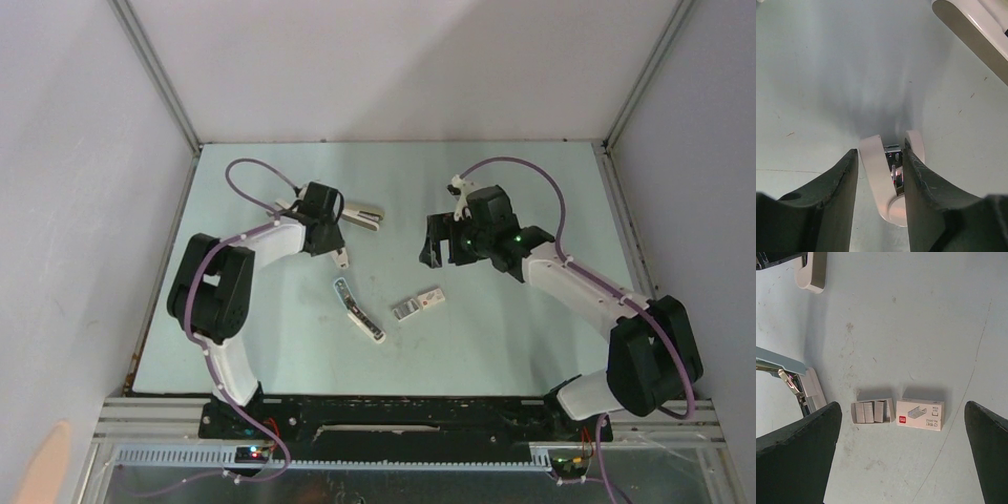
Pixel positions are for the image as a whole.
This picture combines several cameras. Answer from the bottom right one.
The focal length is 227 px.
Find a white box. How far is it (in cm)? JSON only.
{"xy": [920, 414], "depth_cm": 26.0}
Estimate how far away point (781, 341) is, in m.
0.346
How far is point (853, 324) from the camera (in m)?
0.298
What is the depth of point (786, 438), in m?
0.086
